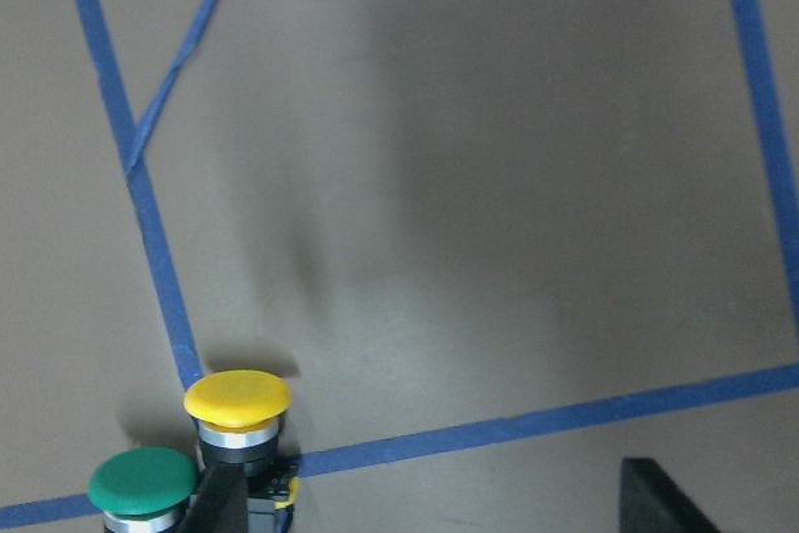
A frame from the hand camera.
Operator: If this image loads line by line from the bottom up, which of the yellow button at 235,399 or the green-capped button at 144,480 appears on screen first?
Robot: the green-capped button
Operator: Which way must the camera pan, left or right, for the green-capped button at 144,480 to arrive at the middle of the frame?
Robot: left
